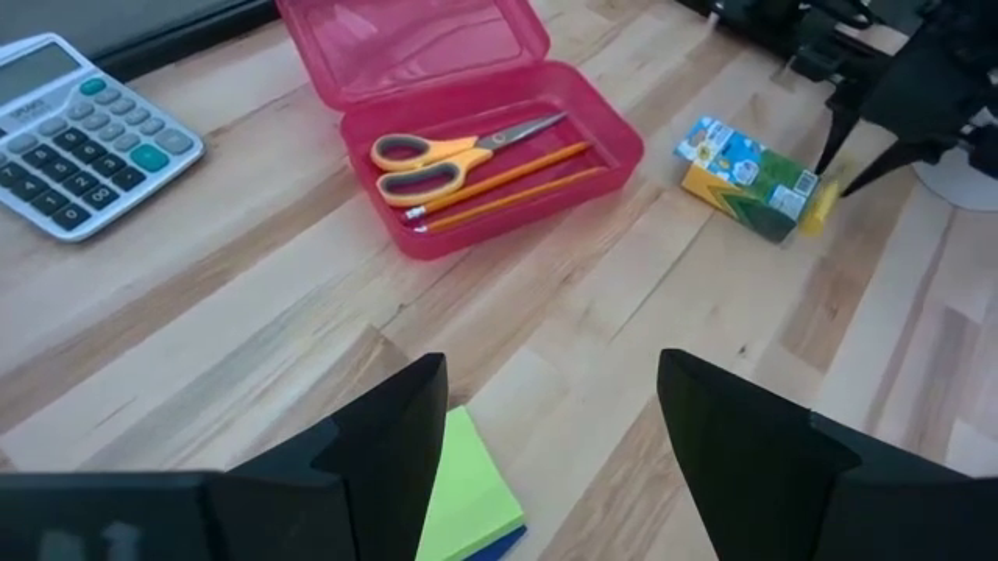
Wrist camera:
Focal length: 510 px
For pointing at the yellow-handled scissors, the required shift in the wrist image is up.
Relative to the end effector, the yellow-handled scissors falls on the left.
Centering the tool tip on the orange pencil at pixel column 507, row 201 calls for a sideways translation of 0.008 m left.
